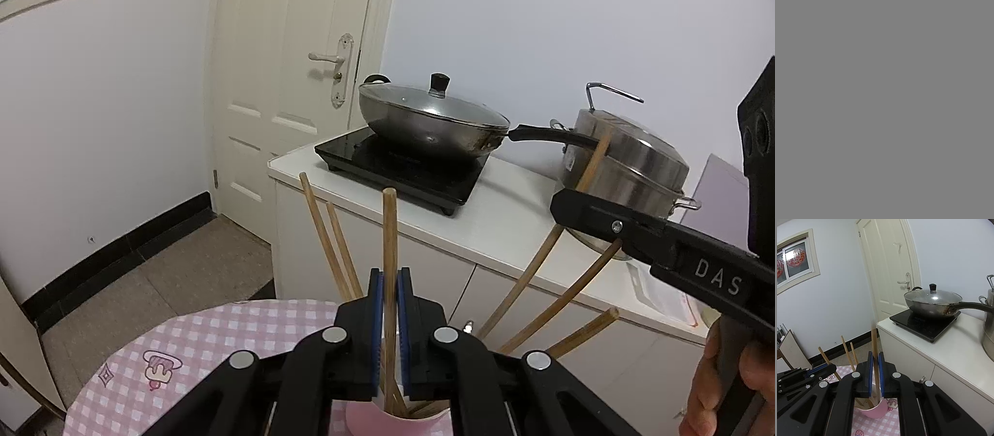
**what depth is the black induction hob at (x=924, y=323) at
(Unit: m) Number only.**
0.46

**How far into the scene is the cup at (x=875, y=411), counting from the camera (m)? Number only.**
0.19

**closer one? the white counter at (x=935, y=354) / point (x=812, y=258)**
white counter at (x=935, y=354)

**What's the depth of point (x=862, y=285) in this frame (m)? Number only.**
1.52

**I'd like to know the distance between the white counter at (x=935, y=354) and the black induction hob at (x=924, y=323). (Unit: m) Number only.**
0.17

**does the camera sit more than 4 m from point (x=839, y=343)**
No

